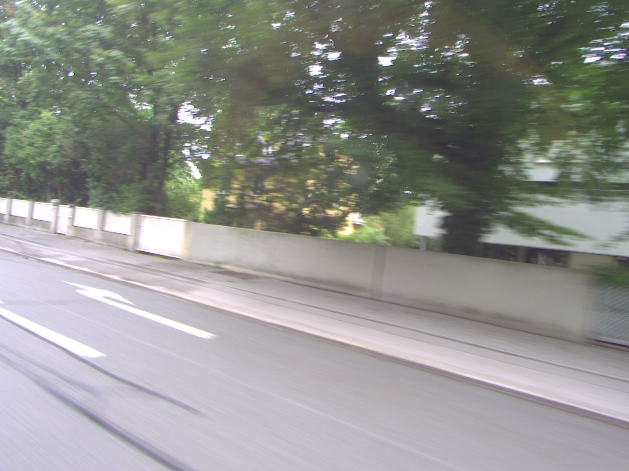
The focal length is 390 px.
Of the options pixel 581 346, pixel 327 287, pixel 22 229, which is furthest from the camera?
pixel 22 229

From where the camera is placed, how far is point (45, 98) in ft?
45.1

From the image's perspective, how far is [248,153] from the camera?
17.1m

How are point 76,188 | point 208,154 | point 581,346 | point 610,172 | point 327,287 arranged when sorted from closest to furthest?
point 610,172, point 581,346, point 327,287, point 208,154, point 76,188

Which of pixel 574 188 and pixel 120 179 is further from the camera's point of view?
pixel 120 179

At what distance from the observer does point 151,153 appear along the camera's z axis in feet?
56.5

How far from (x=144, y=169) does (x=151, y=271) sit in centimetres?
936

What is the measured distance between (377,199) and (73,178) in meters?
20.0

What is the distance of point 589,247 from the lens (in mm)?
16500

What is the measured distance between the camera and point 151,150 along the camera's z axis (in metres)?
17.2

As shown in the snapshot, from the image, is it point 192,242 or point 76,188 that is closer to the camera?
point 192,242

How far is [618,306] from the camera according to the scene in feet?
24.6

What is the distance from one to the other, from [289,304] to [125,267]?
6.08 meters

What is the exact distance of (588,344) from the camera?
7.62 m

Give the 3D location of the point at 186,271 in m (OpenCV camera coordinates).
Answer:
(-3.95, 1.07, 12.18)

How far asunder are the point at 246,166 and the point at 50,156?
10.7 metres

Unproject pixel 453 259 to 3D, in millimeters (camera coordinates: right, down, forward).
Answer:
(3378, 557, 9290)

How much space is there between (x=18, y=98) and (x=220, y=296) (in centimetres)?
2157

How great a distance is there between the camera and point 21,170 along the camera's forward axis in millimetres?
24061

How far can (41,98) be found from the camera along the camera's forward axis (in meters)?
13.6

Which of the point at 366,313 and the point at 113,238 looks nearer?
the point at 366,313

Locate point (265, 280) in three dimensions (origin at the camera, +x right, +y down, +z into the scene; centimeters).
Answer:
(-148, 132, 1185)

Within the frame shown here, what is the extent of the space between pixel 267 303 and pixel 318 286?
9.43 ft
